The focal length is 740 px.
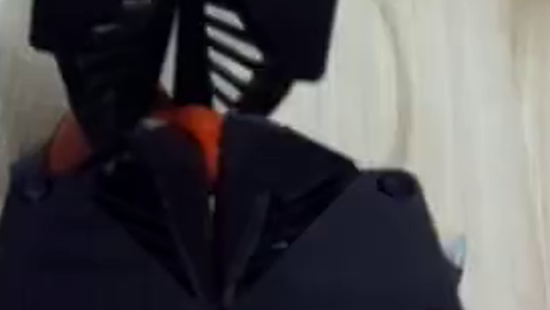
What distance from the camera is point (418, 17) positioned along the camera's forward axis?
41.3 centimetres

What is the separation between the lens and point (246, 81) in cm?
23.0

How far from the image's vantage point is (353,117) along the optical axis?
374 millimetres

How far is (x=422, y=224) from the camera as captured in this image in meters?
0.146

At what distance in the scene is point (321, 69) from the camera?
0.220m

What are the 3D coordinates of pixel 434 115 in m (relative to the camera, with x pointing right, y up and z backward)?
(0.082, 0.021, -0.395)

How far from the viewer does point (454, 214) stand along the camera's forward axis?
0.381 meters

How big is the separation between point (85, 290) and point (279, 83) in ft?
0.351

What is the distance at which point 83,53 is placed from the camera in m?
0.203

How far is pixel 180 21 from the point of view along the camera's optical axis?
0.213m

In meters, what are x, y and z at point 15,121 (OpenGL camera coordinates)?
(-0.108, 0.014, -0.299)

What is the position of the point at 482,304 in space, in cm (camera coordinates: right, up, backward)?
(9.8, -7.0, -37.1)

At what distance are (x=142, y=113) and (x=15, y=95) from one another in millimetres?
106

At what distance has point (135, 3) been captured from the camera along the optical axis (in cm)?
20.0
